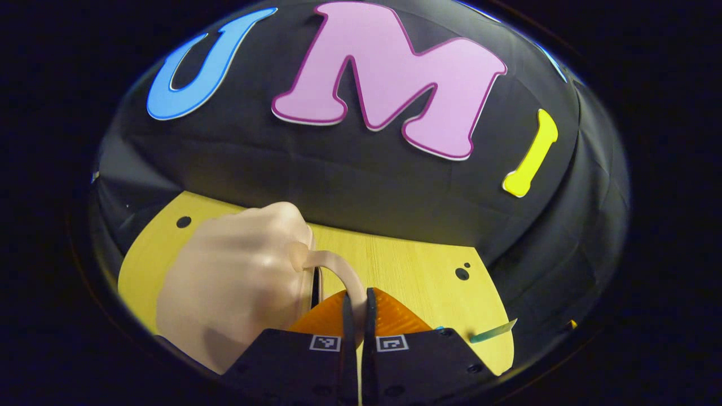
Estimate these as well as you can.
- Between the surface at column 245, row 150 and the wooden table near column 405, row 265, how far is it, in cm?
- It comes to 48 cm.
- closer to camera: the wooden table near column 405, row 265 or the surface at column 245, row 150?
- The surface at column 245, row 150 is nearer the lens.
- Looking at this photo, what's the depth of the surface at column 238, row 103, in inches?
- Estimated at 8 in.
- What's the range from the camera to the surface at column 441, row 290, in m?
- Maybe 0.39 m.
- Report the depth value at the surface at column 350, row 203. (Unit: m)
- Somewhere near 0.39 m.
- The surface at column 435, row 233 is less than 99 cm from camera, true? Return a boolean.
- true
